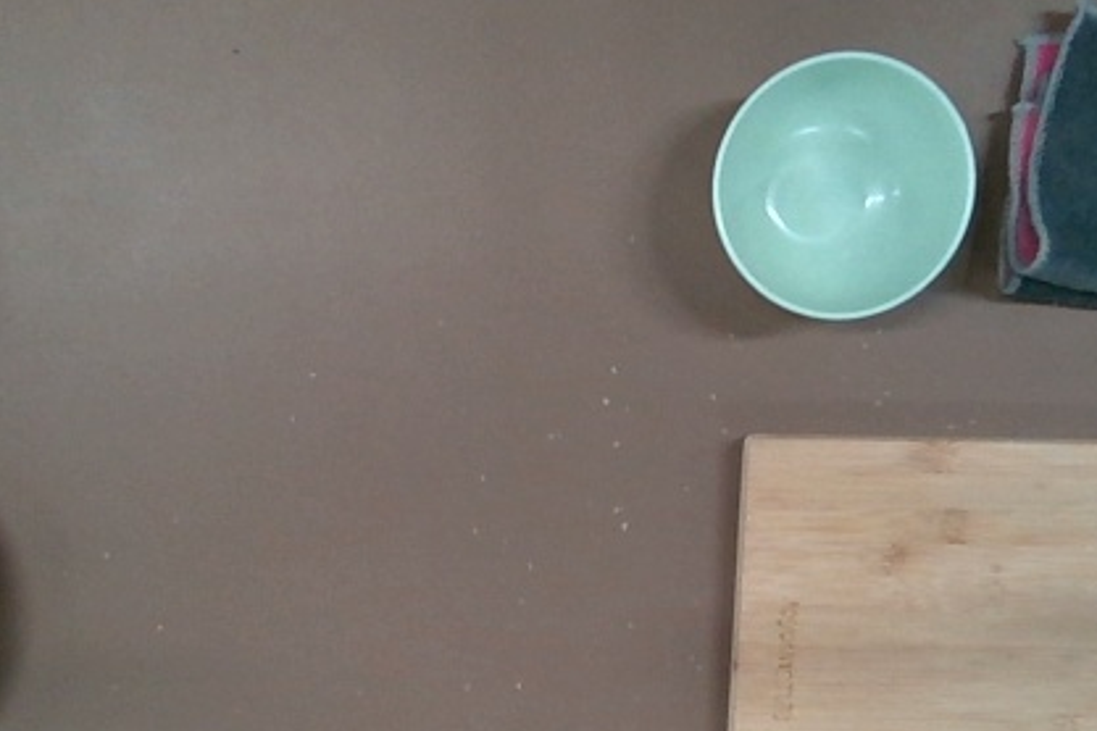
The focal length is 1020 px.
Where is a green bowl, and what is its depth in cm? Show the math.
Location: (845, 172)
Edge pixels: (844, 53), (844, 319)
Span in the image = 319 - 53 = 266 px
True span ~ 12.2 cm
Depth = focal length * true span / span in the image = 1020 * 12.2 / 266 = 46.8 cm
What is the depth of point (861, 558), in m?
0.537
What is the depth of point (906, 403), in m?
0.536
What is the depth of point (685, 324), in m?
0.534
